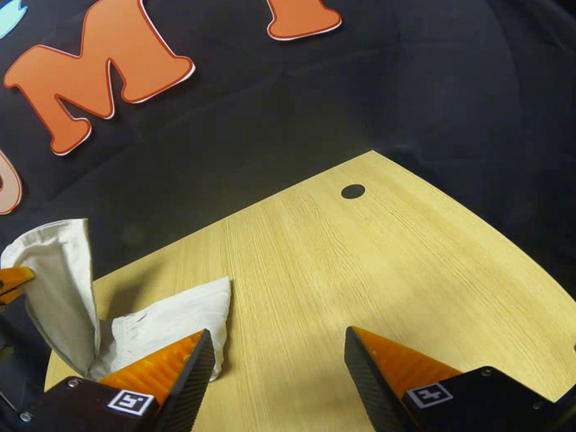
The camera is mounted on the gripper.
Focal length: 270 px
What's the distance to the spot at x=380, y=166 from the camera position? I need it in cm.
60.0cm
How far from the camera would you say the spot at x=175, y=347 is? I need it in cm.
11.3cm
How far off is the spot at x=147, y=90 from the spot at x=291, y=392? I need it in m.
0.605m
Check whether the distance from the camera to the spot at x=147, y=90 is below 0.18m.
No
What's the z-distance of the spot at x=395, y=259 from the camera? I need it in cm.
39.0cm
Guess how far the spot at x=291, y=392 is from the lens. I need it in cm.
27.4cm
